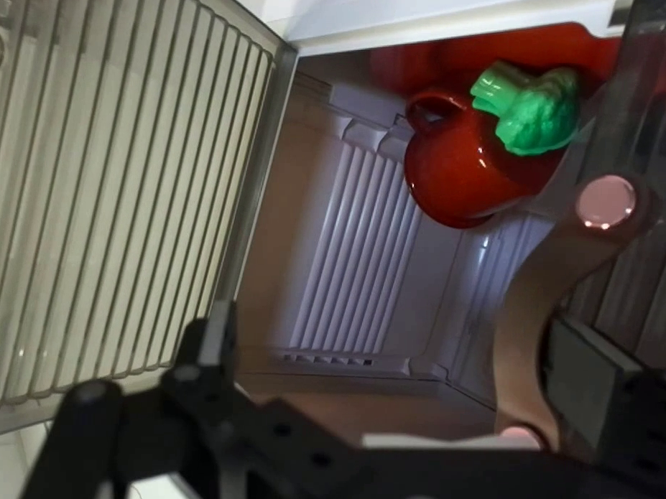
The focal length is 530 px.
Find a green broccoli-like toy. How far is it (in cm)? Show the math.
Pixel: (532, 103)
Edges: (519, 154), (527, 74)
Size in pixels = √((527 - 519)² + (154 - 74)²) = 80 px
Actual size ≈ 4.8 cm
Distance = focal length · actual size / size in pixels = 530 · 4.8 / 80 = 31.8 cm
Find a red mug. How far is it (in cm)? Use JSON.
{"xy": [468, 178], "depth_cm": 37.1}
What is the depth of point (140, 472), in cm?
11.3
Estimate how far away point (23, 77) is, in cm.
18.8
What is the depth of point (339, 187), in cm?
42.7
